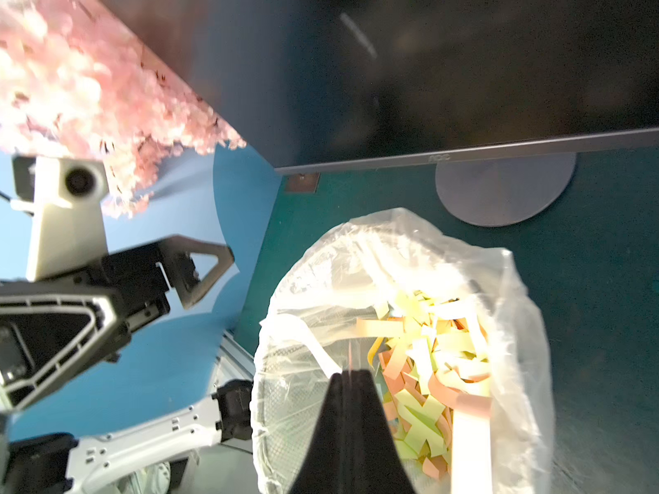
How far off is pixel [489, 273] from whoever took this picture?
0.171 m

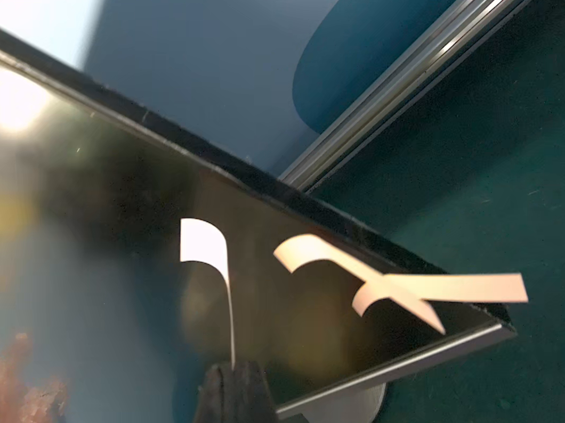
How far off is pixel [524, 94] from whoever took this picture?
0.440 m

